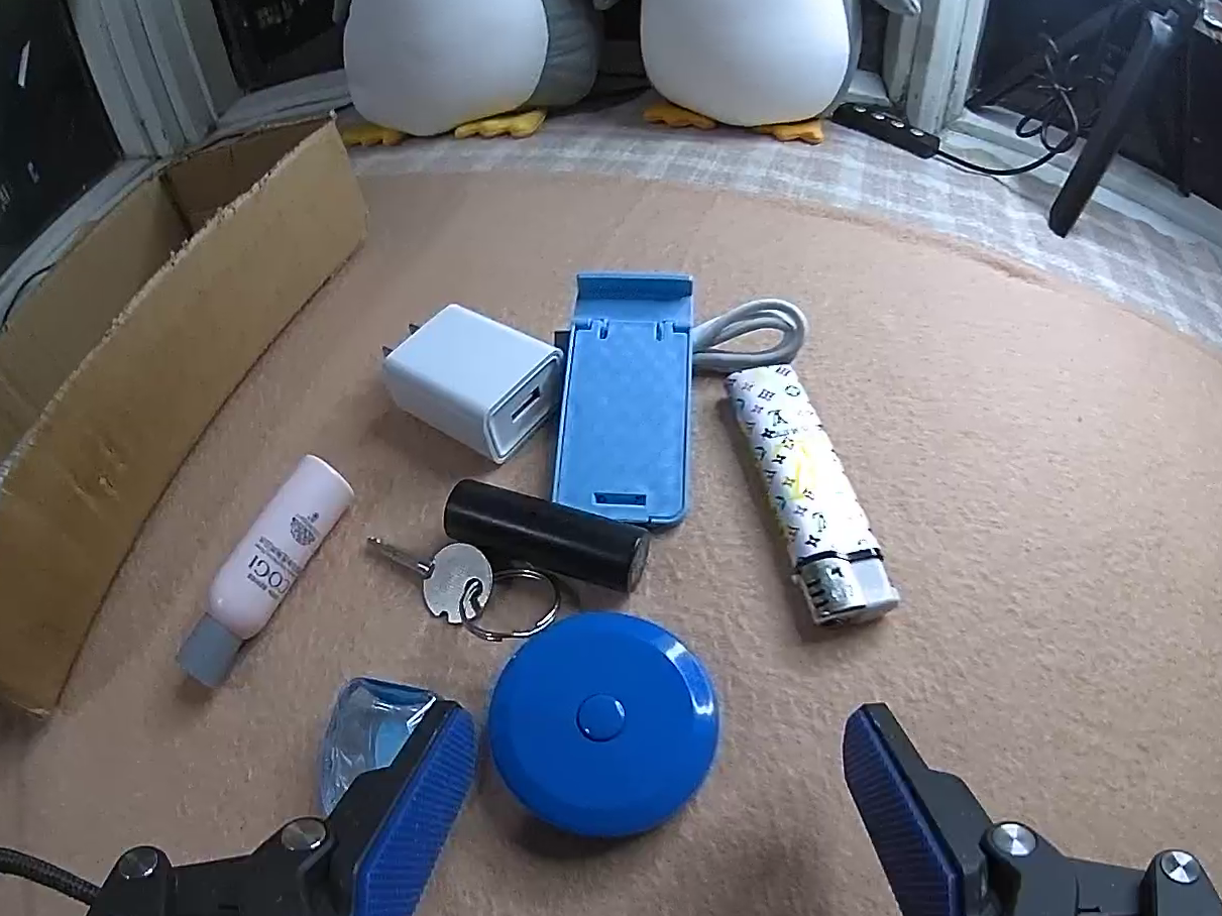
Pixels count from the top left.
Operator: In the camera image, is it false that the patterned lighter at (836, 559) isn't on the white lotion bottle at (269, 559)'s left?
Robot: no
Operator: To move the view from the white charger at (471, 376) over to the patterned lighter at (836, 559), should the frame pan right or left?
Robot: right
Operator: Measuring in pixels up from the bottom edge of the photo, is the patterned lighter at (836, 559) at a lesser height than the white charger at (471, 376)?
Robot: yes
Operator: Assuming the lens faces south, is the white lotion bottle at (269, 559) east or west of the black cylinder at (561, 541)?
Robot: east
